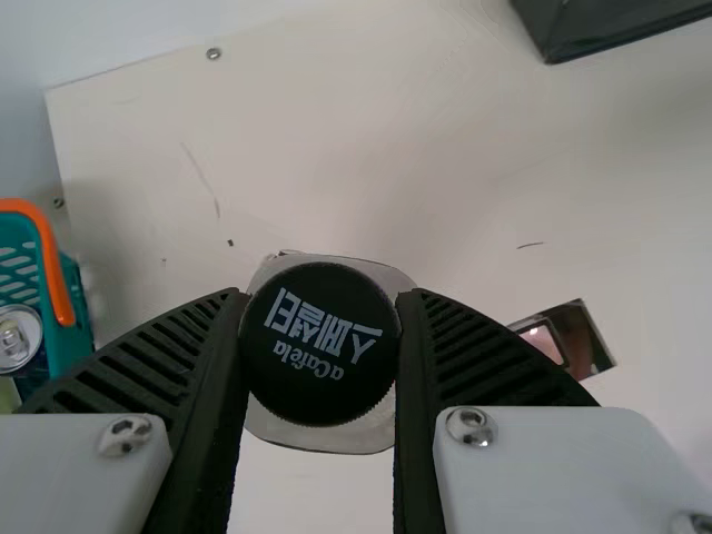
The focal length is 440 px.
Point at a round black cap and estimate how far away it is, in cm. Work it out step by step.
Pixel: (319, 325)
Edge pixels: (319, 263), (319, 425)
Size in pixels = 425 − 263 = 162 px
True size ≈ 3.9 cm
Distance from the camera = focal length × true size / size in pixels = 440 × 3.9 / 162 = 10.6 cm
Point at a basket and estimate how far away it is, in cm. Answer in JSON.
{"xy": [40, 278], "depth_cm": 30.5}
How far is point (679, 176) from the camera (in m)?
0.405
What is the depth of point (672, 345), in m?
0.354
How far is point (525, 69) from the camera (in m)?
0.445
